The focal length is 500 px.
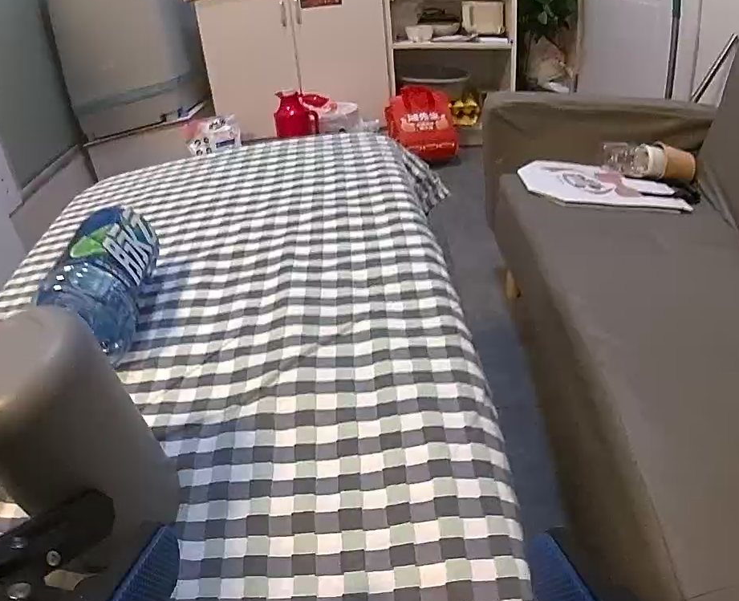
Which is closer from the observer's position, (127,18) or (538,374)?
(538,374)

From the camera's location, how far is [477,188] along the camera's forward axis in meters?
1.620

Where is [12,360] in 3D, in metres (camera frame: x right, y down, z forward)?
(-0.125, 0.015, 0.140)

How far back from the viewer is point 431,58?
190.1 centimetres

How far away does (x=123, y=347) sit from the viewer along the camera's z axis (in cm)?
28.1

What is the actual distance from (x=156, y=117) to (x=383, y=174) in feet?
5.472

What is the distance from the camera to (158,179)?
1.769 ft

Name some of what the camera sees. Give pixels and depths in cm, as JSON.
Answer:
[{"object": "cup", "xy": [61, 408], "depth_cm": 13.8}]

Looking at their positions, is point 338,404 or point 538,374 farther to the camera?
point 538,374

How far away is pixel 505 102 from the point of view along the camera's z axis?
0.957m

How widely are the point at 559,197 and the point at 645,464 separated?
56.8 cm

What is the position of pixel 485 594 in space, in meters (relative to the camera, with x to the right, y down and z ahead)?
(0.046, 0.109, 0.160)

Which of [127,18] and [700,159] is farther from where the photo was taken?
[127,18]

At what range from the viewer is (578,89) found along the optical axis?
6.308 ft

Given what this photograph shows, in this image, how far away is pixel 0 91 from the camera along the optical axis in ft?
4.168

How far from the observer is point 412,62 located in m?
1.905

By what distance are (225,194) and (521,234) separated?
54.8cm

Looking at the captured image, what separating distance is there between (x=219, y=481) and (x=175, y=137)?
1901 mm
